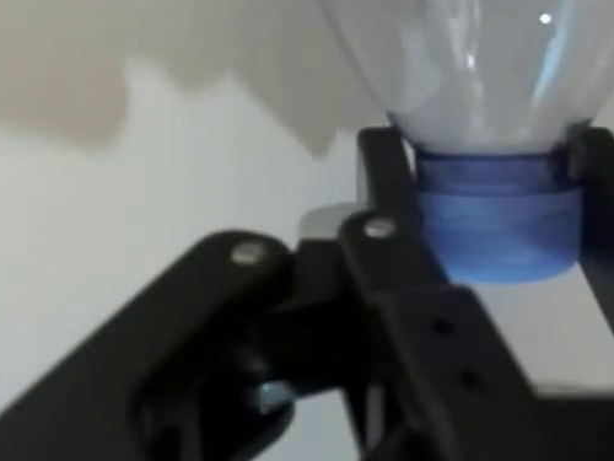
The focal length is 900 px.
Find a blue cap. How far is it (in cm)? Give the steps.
Location: (499, 199)
Endpoints: (499, 155), (499, 282)
Apparent size = 282 - 155 = 127 px
Real size ≈ 2.2 cm
Distance = focal length * real size / apparent size = 900 * 2.2 / 127 = 15.6 cm
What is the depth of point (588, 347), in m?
0.208
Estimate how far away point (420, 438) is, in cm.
8.4
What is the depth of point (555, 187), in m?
0.156
